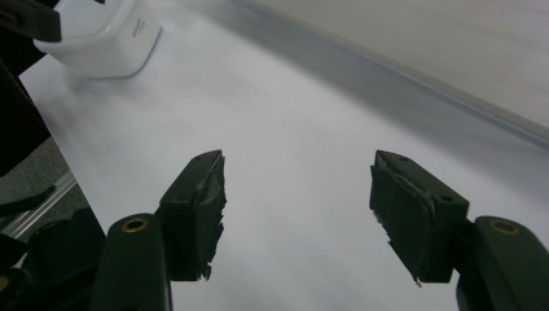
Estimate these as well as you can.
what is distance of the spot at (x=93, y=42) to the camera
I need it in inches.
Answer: approximately 12.2 inches
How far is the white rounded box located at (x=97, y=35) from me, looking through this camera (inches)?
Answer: approximately 12.2 inches
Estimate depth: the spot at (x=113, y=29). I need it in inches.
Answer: approximately 12.3 inches
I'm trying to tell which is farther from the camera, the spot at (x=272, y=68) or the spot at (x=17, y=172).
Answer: the spot at (x=17, y=172)
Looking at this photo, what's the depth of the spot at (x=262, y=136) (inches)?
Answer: approximately 10.5 inches
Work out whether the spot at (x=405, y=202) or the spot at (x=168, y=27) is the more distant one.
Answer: the spot at (x=168, y=27)
